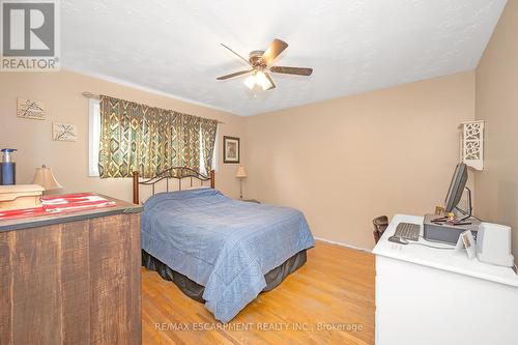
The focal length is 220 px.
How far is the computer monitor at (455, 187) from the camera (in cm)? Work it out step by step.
Opposite edges: (464, 163), (449, 212)
Physical span: about 34.7 cm
Span in pixels = sqrt((464 - 449)^2 + (212 - 163)^2) = 51 px
Distance = focal length * physical span / span in pixels = 220 * 34.7 / 51 = 149.7 cm
